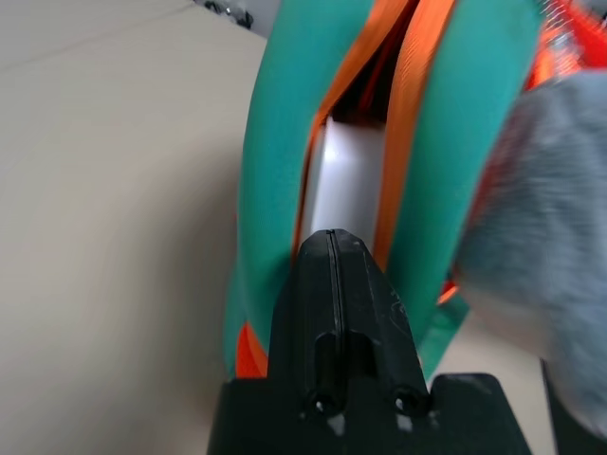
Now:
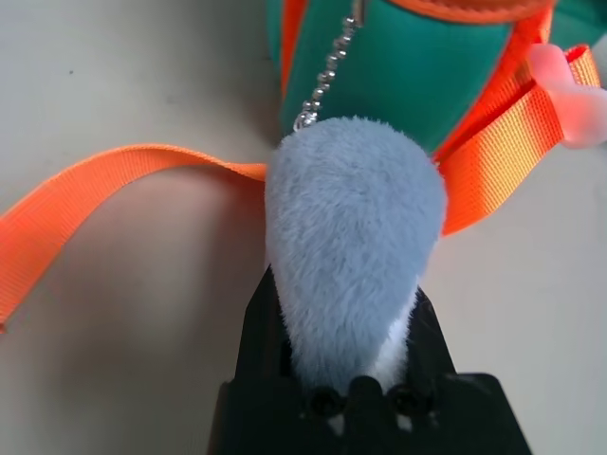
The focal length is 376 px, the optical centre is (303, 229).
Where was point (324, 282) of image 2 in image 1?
out of view
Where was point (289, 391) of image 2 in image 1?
on the gripper
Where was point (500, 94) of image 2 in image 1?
hidden
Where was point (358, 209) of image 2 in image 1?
out of view
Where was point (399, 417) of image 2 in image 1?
on the gripper
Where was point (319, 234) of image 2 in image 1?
out of view
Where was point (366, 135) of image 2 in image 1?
out of view
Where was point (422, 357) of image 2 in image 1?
on the gripper
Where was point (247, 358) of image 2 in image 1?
on the gripper
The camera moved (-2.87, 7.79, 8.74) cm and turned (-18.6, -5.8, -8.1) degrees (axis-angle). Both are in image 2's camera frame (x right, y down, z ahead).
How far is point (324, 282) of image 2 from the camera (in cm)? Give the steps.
In image 1: out of view, so can't triangulate
Depth by eye ≈ 8.0 cm
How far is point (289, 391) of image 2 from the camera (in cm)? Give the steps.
In image 1: it moves with the camera, so can't triangulate
Depth by eye ≈ 6.5 cm
